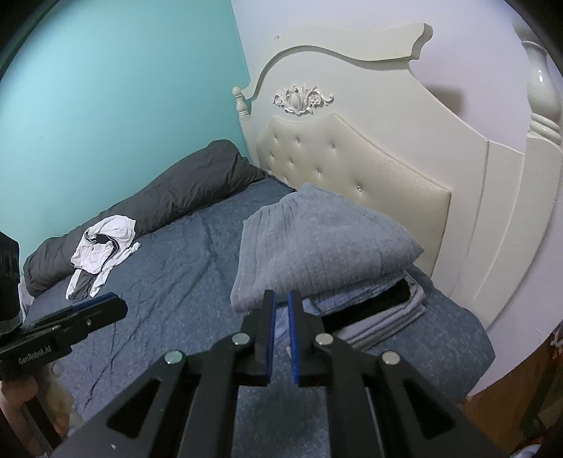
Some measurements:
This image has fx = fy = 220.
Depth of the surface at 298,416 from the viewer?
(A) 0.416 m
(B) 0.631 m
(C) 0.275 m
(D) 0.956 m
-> (C)
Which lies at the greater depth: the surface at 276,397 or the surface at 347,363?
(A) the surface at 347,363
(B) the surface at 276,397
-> (B)
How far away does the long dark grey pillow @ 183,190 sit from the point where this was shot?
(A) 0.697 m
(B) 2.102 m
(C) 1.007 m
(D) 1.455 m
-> (C)
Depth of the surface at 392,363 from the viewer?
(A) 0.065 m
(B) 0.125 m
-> (A)
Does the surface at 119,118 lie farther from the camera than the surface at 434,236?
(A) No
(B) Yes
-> (B)
